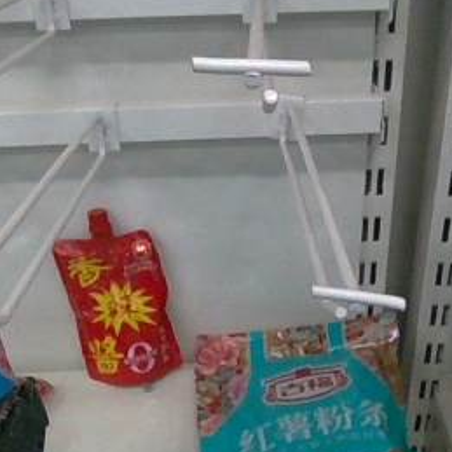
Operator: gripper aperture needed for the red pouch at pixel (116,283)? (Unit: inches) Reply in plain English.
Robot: The real-world width of the red pouch at pixel (116,283) is close to 3.5in.
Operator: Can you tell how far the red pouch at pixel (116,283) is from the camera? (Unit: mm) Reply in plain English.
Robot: The red pouch at pixel (116,283) sits 644mm from the camera.
